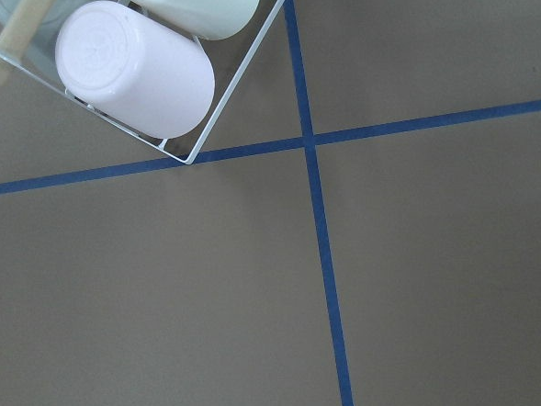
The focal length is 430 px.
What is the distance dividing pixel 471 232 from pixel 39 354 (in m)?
0.408

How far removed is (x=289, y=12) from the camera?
39.6 cm

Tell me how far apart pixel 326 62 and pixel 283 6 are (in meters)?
0.066

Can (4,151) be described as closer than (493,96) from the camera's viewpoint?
No

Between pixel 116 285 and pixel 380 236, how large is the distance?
245 mm

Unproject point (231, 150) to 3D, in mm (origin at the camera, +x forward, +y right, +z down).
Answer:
(393, -36, -49)

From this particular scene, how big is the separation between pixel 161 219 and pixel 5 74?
18.7cm

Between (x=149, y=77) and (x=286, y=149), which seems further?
(x=286, y=149)

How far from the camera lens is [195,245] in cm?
39.1

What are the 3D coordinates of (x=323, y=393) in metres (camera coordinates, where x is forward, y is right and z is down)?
(0.373, 0.047, 0.167)

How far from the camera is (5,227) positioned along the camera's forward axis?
40.9 centimetres

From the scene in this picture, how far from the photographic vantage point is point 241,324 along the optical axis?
1.256ft

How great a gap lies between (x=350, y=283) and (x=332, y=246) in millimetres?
36

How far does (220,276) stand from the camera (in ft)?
1.270

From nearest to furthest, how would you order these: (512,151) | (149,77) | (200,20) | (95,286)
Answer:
(149,77), (200,20), (512,151), (95,286)

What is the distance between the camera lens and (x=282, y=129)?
1.280ft

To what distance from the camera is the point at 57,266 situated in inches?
15.83

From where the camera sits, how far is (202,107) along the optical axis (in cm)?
30.0

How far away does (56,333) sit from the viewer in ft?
1.307

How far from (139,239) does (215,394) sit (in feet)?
0.512

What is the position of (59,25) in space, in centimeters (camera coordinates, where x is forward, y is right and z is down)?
(25.2, -12.4, -10.4)

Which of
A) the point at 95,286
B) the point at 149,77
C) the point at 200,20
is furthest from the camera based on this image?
the point at 95,286
